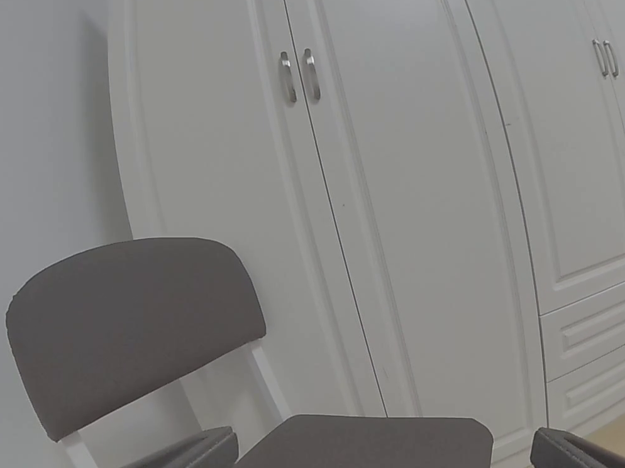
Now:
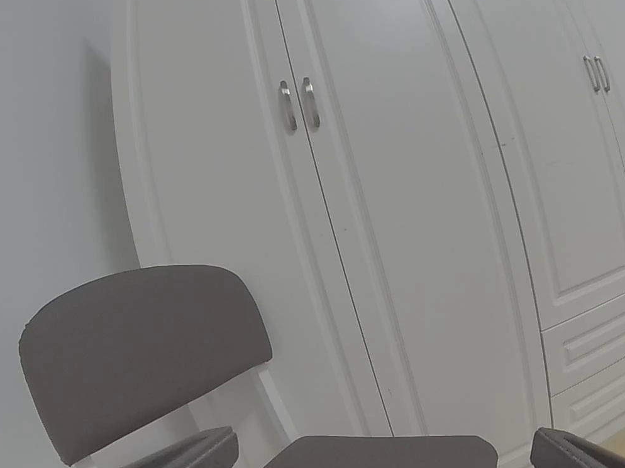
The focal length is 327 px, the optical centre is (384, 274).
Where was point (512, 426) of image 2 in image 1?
[507, 411]
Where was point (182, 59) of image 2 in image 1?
[181, 29]
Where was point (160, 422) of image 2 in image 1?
[150, 398]
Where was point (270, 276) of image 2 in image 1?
[266, 251]
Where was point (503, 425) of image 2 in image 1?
[498, 409]
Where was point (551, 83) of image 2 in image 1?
[558, 65]
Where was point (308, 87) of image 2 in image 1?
[309, 59]
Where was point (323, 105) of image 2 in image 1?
[324, 78]
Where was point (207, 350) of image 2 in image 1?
[200, 324]
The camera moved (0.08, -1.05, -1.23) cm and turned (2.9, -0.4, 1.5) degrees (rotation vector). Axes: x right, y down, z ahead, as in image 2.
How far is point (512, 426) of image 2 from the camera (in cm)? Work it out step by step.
Same point in image 1: (507, 411)
Lens distortion: too large to triangulate
Depth ≈ 73.1 cm
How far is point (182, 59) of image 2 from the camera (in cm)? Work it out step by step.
Same point in image 1: (181, 29)
Lens distortion: too large to triangulate
Depth ≈ 54.5 cm
